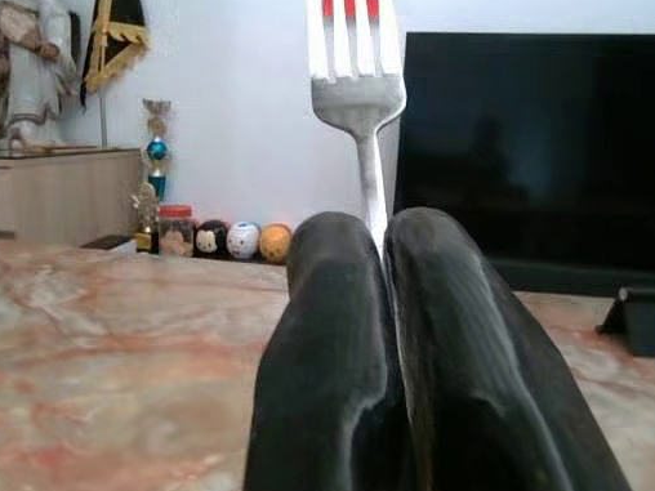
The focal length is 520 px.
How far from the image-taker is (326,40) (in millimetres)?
139

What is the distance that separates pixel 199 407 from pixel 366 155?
16.87 inches

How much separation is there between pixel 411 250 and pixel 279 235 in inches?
61.01

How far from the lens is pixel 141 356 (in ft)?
1.900

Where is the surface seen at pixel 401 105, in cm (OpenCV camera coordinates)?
(1.7, -3.3, 12.2)

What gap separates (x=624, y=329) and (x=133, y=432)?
2.049 feet

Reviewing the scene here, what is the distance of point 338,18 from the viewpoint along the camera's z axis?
13.7 cm

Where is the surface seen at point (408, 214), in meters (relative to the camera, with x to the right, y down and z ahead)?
(0.014, -0.006, 0.091)

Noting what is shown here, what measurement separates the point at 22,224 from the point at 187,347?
0.828 meters

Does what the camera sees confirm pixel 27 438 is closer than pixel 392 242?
No

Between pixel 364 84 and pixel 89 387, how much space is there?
19.46 inches

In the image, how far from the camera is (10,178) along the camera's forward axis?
114.9 cm

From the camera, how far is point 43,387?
1.638 ft

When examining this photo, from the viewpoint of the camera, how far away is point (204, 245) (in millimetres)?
1634

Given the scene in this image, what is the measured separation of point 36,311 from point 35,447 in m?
0.332

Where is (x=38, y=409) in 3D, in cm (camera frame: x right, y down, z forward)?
(-26.8, 15.2, 46.3)

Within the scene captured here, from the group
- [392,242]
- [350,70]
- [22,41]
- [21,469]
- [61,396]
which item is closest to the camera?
[392,242]

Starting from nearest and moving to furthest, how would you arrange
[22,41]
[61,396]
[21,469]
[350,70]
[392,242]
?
[392,242], [350,70], [21,469], [61,396], [22,41]

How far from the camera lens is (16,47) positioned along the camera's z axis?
4.634ft

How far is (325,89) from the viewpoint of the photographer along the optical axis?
0.402 feet

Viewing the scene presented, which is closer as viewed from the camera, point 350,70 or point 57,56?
point 350,70

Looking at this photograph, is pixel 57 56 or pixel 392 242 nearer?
pixel 392 242

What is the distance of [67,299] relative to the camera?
738mm
